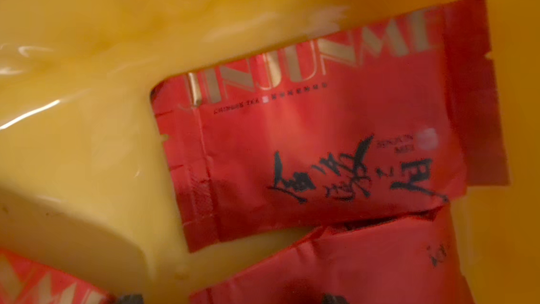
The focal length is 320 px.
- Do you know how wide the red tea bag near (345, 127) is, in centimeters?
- 5.2 cm.
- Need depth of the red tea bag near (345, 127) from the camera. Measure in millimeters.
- 94 mm.
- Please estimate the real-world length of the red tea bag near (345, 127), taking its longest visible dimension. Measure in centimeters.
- 9.7 cm.
